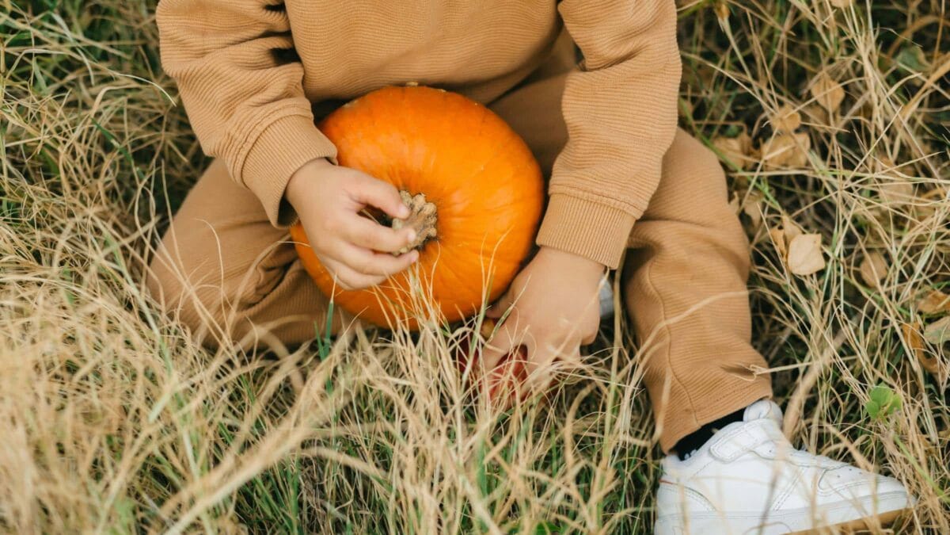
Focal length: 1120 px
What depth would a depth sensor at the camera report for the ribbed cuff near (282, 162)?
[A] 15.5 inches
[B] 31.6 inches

B

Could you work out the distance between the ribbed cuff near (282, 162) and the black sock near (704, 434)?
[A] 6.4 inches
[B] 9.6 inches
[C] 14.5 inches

C

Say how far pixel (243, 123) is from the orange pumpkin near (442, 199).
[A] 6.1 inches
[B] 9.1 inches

A

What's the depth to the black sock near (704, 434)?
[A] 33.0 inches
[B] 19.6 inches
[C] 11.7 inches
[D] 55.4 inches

A

